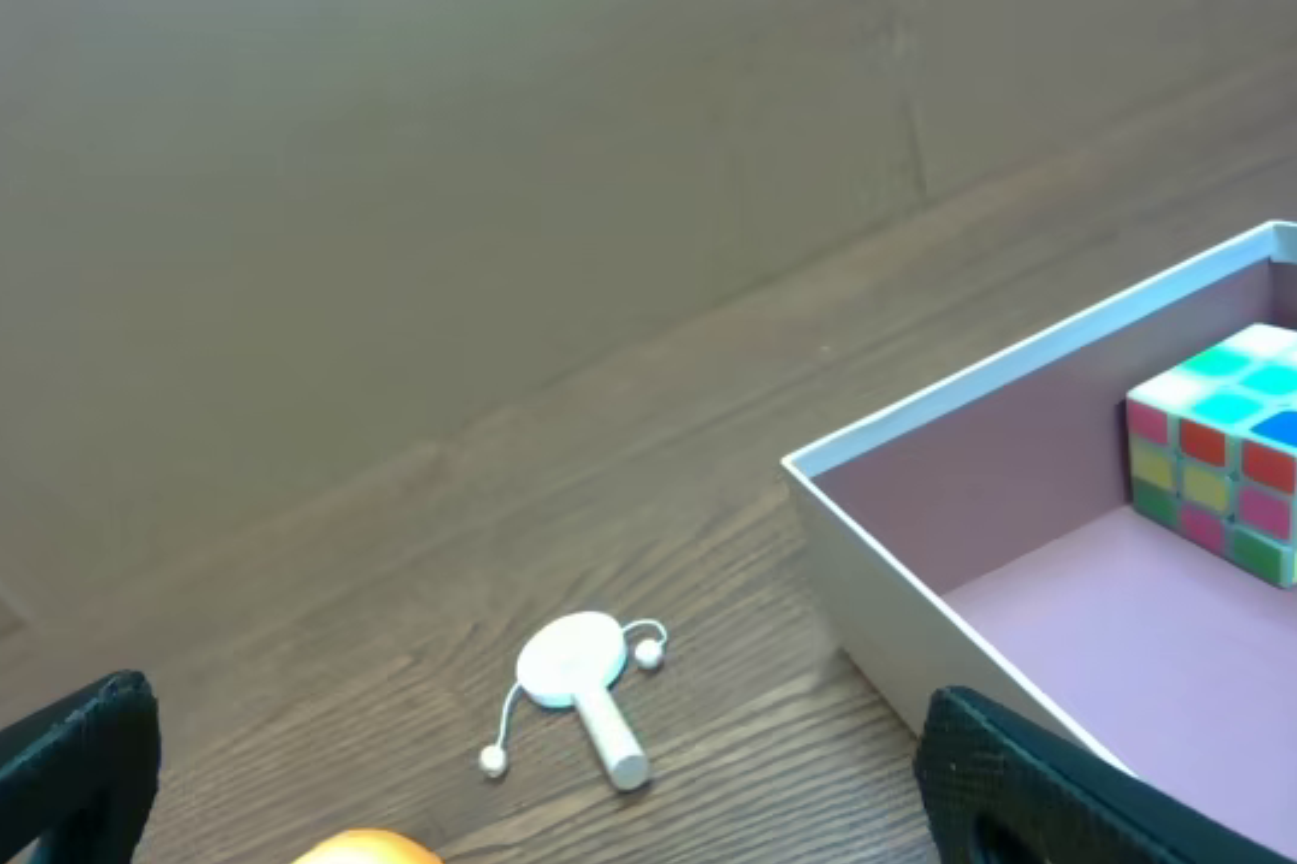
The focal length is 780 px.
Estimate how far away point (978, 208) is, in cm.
57.5
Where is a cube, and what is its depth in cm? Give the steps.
Location: (1218, 417)
Opposite edges: (1217, 345), (1217, 552)
Apparent size = 552 - 345 = 207 px
Actual size ≈ 7.2 cm
Depth = focal length × actual size / apparent size = 780 × 7.2 / 207 = 27.1 cm
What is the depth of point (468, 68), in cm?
51.6
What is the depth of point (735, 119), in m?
0.560
